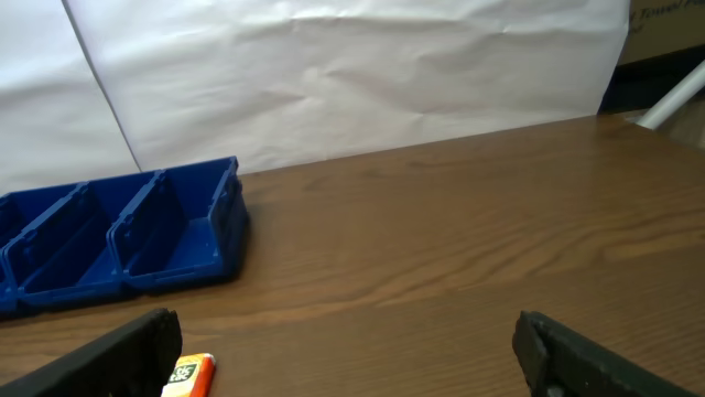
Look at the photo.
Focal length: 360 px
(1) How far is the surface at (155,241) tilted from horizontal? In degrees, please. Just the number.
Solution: 86
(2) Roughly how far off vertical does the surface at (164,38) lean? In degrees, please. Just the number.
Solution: 3
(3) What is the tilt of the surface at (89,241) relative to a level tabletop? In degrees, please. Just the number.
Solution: 88
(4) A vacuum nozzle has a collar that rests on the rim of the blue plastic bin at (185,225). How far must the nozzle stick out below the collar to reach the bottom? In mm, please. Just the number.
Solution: 77
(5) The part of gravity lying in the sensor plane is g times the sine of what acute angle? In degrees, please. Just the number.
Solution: 60
